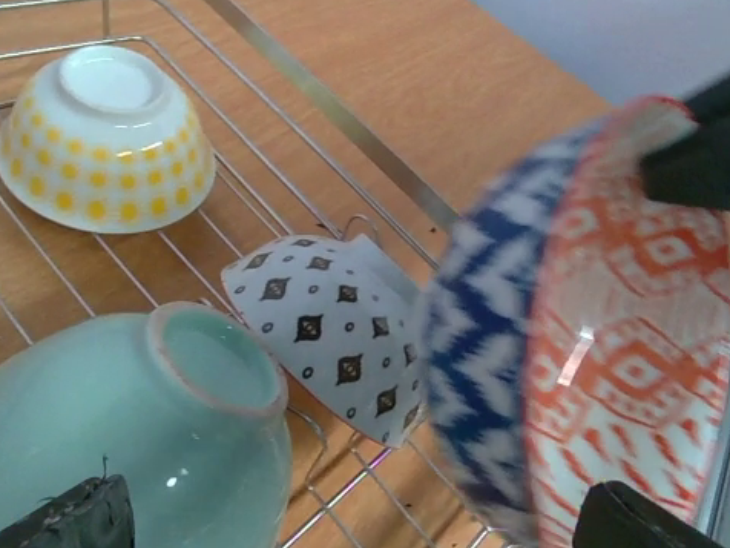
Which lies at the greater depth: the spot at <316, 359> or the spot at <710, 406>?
The spot at <316, 359> is further.
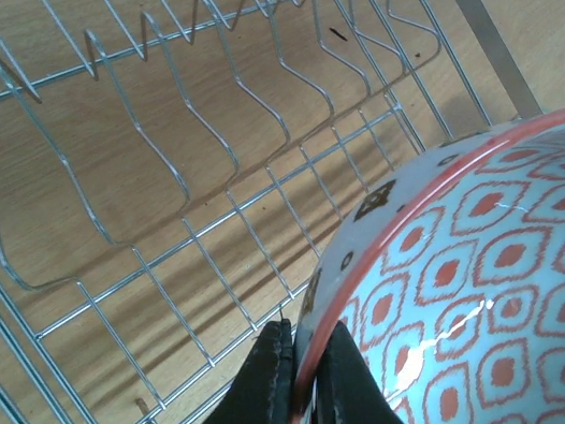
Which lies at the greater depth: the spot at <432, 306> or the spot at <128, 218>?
The spot at <128, 218> is further.
